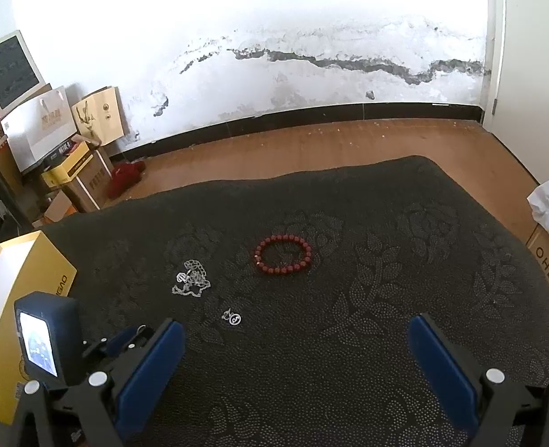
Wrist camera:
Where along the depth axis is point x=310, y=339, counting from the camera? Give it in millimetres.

253 mm

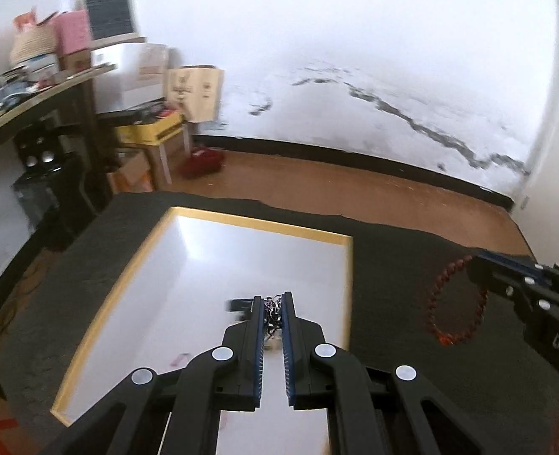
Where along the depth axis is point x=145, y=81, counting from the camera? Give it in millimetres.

1059 mm

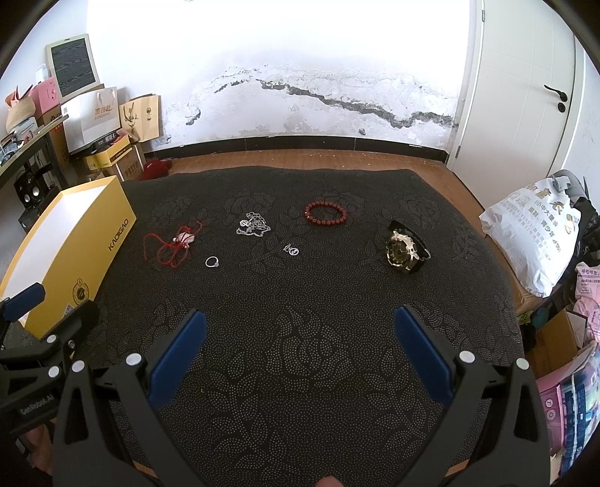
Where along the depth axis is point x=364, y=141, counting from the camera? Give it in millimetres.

1536 mm

